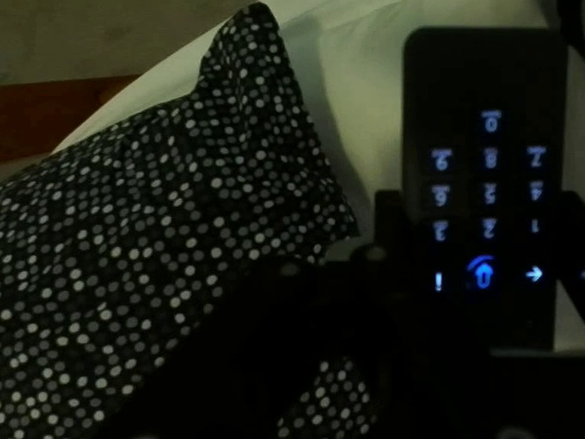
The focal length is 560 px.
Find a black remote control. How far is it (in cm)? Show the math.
Pixel: (484, 73)
Edges: (402, 185), (559, 189)
Size in pixels = sqrt((559 - 402)**2 + (189 - 185)**2) = 157 px
True size ~ 4.2 cm
Distance = focal length * true size / size in pixels = 560 * 4.2 / 157 = 15.0 cm
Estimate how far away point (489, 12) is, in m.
0.348
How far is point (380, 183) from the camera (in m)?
0.354
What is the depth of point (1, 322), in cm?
25.8
